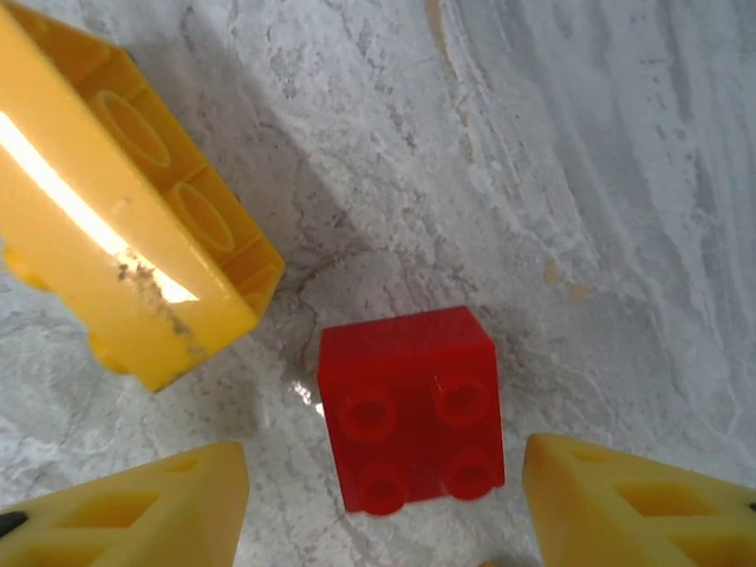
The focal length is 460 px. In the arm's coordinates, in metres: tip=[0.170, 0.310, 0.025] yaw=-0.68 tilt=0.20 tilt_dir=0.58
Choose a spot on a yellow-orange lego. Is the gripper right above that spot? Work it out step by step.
Yellow-orange lego: at (122, 223)
Where the gripper would land: (384, 458)
Gap right in the image ≈ -0.034 m
Gap up in the image ≈ 0.051 m
Image right, in the arm's axes = (cos(yaw), sin(yaw)) = (cos(-0.68), sin(-0.68)) = (0.778, -0.629)
Image up, in the arm's axes = (-sin(yaw), cos(yaw)) = (0.629, 0.778)
Move = gap right × image right + gap up × image up = -0.034 × (0.778, -0.629) + 0.051 × (0.629, 0.778) = (0.006, 0.061) m
New position = tip + move = (0.170, 0.310) + (0.006, 0.061) = (0.176, 0.371) m
Distance to move = √(0.006² + 0.061²) = 0.061 m
Lined up (within 0.02 m)? 0.061 ≥ 0.02, so no
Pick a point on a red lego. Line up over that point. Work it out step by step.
Red lego: at (408, 384)
Where the gripper would land: (384, 458)
Gap right in the image ≈ 0.004 m
Gap up in the image ≈ 0.021 m
Image right, in the arm's axes = (cos(yaw), sin(yaw)) = (cos(-0.68), sin(-0.68)) = (0.778, -0.629)
Image up, in the arm's axes = (-sin(yaw), cos(yaw)) = (0.629, 0.778)
Move = gap right × image right + gap up × image up = 0.004 × (0.778, -0.629) + 0.021 × (0.629, 0.778) = (0.016, 0.014) m
New position = tip + move = (0.170, 0.310) + (0.016, 0.014) = (0.186, 0.324) m
Distance to move = √(0.016² + 0.014²) = 0.021 m
Lined up before the move (within 0.02 m)? 0.021 ≥ 0.02, so no
